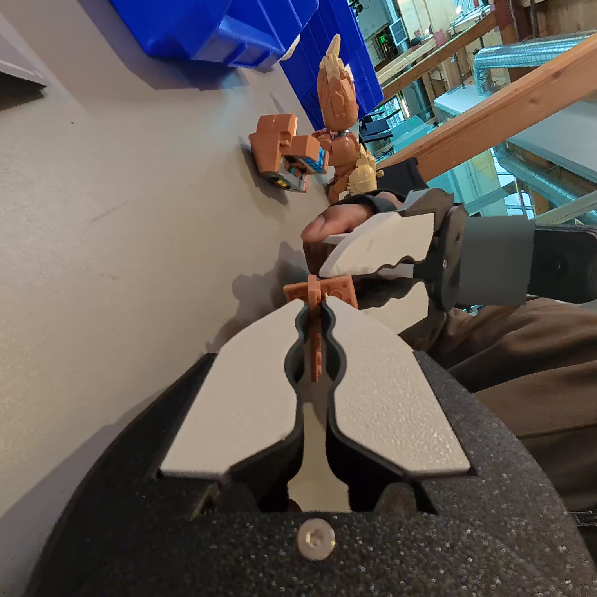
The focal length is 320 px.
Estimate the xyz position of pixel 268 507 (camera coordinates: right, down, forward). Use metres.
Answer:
(-0.014, 0.104, 0.148)

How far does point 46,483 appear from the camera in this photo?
8.9cm

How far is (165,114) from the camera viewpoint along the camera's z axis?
21.8 cm

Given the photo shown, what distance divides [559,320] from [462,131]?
154.8 cm

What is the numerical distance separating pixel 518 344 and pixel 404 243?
0.239 meters

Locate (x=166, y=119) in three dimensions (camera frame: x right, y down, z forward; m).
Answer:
(-0.081, -0.110, 0.216)

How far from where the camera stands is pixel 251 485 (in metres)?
0.065

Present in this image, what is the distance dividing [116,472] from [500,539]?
0.072 metres

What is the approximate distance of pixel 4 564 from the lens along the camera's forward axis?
0.076m

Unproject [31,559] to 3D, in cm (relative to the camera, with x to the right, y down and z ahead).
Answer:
(-6.8, 6.8, 8.0)

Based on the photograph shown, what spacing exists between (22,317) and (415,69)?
21.150ft

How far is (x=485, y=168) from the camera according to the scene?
4.826m

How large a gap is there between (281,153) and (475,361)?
0.292 metres

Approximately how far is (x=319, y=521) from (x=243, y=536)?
1.2 centimetres

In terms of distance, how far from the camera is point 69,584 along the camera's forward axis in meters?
0.047

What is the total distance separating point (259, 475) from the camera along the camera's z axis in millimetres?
66

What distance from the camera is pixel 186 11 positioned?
205 millimetres

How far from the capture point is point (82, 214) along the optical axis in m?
0.137
